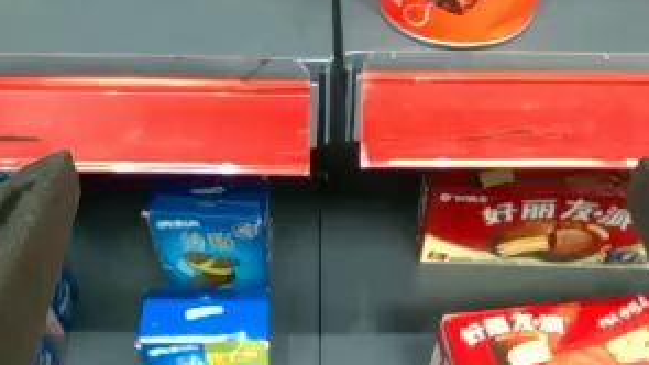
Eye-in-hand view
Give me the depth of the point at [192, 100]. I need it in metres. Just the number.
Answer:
0.288
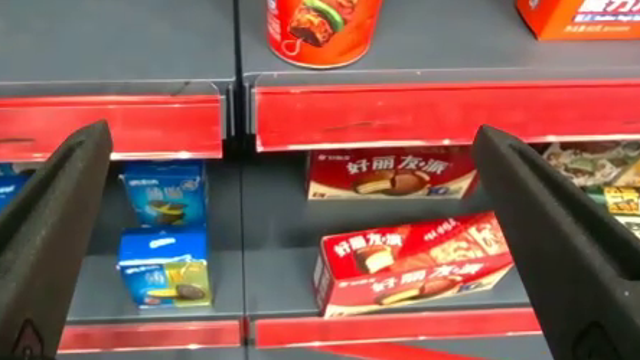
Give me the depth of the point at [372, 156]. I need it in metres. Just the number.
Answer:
0.583
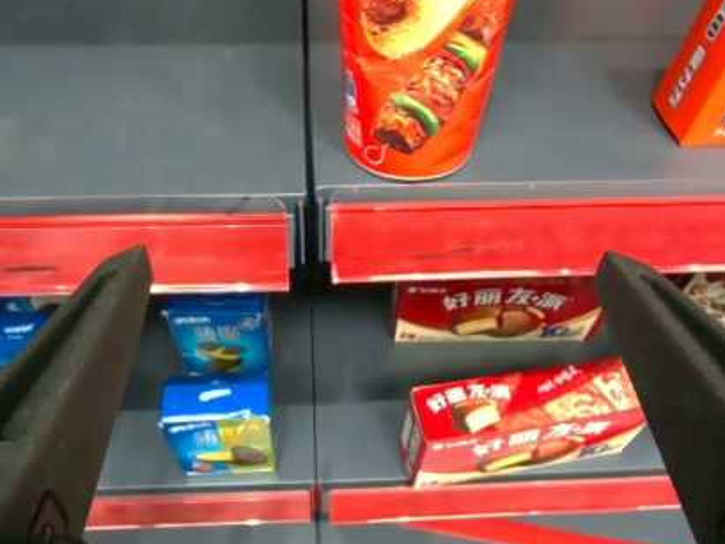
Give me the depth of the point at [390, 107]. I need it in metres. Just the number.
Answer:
0.260
